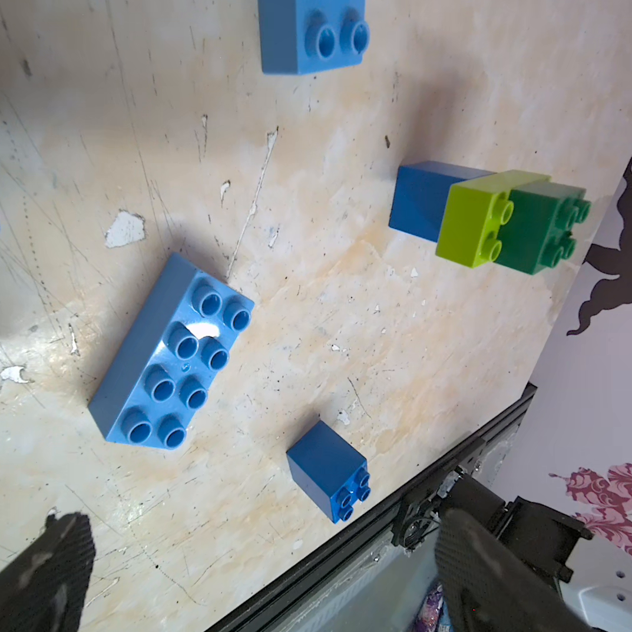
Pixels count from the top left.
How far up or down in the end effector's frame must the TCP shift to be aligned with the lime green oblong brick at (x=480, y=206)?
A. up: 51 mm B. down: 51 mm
A
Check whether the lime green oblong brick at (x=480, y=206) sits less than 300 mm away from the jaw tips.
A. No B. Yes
B
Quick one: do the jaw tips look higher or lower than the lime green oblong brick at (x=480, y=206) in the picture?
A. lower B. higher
A
